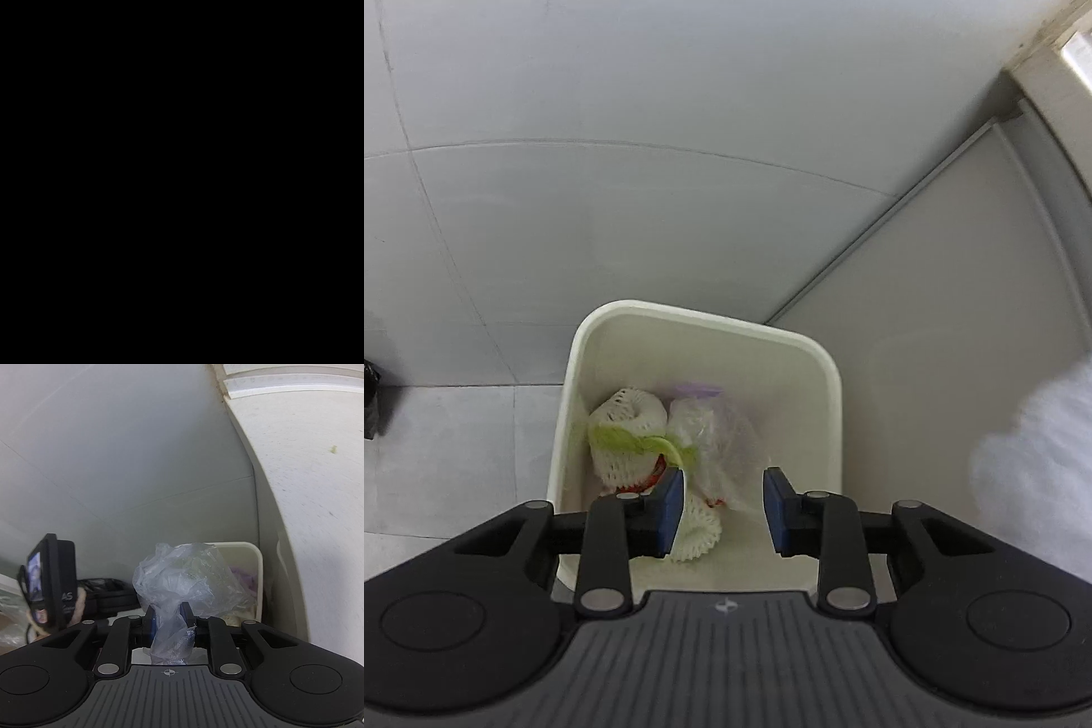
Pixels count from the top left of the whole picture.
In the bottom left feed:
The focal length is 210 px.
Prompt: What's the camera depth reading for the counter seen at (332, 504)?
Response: About 13.6 cm.

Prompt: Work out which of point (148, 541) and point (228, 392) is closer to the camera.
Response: Point (228, 392).

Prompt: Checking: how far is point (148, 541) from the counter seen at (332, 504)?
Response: About 46.2 cm.

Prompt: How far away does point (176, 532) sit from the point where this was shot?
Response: About 51.9 cm.

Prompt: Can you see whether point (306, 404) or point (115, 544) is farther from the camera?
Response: Point (115, 544).

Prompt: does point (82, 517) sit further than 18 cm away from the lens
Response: Yes.

